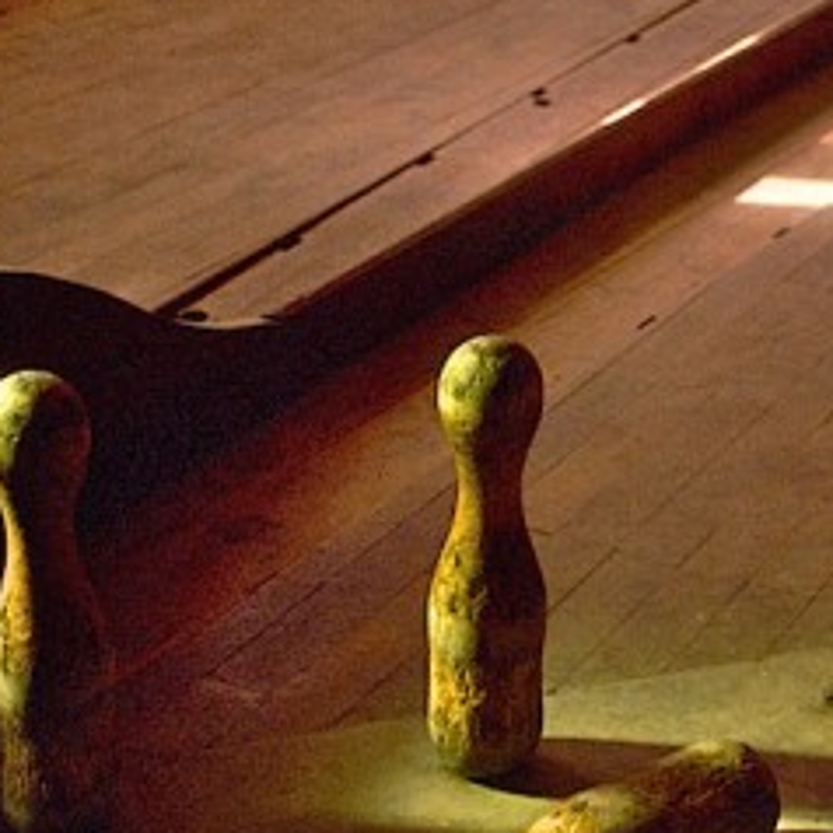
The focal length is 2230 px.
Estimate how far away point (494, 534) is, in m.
1.56
